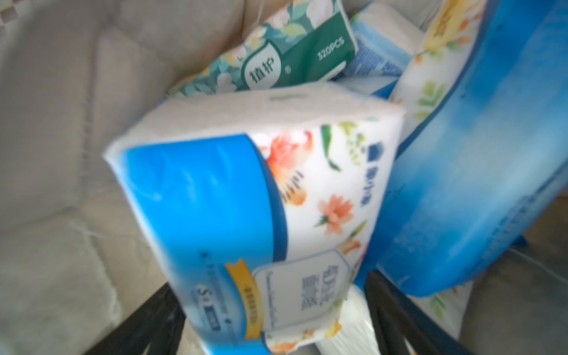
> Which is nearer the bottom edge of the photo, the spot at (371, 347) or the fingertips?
the spot at (371, 347)
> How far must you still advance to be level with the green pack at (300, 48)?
3.1 inches
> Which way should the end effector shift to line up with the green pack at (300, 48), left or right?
right
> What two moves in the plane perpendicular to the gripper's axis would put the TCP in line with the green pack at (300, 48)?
right 0.5 inches and up 3.8 inches
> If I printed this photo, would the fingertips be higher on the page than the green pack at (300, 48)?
no
